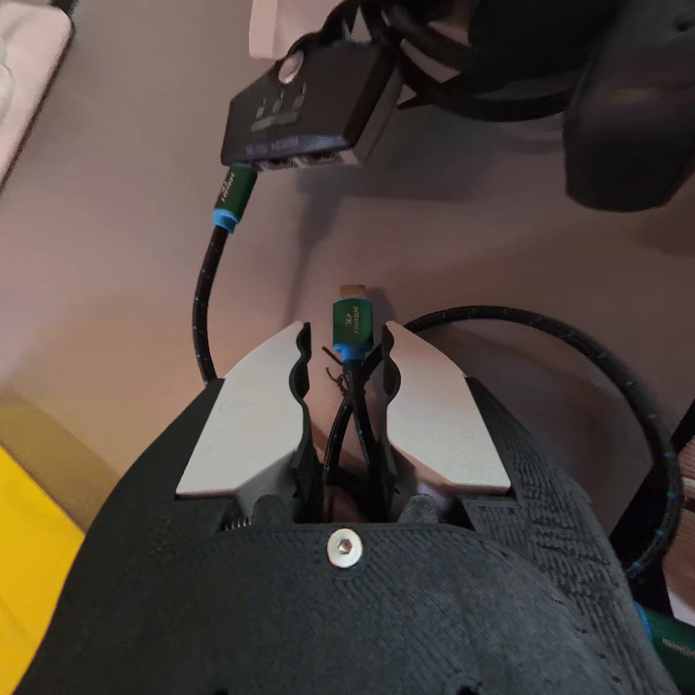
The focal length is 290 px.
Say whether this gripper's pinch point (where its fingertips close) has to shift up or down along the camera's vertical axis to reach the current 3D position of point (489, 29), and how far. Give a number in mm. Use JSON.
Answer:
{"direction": "up", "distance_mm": 109}

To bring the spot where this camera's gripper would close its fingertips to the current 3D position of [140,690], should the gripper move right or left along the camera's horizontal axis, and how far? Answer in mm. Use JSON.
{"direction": "left", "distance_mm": 25}

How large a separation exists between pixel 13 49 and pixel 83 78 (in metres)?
0.129

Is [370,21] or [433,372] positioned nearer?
[433,372]

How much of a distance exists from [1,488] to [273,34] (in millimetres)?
324

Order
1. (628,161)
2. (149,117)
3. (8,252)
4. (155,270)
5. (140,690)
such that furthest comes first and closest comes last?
(8,252) → (149,117) → (155,270) → (628,161) → (140,690)

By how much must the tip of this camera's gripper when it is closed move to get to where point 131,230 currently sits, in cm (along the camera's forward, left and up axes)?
(8.4, 16.8, 8.2)

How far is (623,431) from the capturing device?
0.405 ft

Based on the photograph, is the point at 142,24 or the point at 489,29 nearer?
the point at 489,29

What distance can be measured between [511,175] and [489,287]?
2.33 inches

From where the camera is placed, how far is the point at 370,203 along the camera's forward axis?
0.170 metres

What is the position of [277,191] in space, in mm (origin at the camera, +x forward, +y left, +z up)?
(191, 46, 102)

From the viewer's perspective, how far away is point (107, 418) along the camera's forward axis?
21.2cm

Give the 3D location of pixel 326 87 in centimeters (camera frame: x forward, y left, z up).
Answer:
(11.5, 0.8, 10.3)

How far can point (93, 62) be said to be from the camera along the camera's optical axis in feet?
0.882

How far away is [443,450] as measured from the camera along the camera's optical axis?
7.0 centimetres

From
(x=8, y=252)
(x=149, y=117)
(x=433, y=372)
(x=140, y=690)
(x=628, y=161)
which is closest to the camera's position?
(x=140, y=690)

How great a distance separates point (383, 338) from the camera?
0.393 ft

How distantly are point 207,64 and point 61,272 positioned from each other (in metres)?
0.206

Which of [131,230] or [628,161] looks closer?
[628,161]

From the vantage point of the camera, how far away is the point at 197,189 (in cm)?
21.2

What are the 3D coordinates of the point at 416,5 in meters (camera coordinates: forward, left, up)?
(0.112, -0.027, 0.131)

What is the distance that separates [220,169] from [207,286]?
0.385 feet

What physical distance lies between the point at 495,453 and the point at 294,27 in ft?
0.565

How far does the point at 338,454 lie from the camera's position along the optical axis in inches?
5.84

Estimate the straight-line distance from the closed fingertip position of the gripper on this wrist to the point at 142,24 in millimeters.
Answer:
343

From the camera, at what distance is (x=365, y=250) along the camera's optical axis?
0.552 ft
